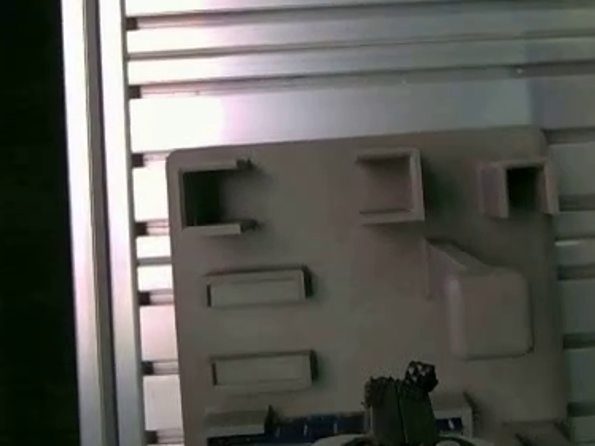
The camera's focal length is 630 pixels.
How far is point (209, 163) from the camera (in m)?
0.320
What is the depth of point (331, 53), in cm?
36.7
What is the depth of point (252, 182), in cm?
35.8
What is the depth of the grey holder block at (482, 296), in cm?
21.8
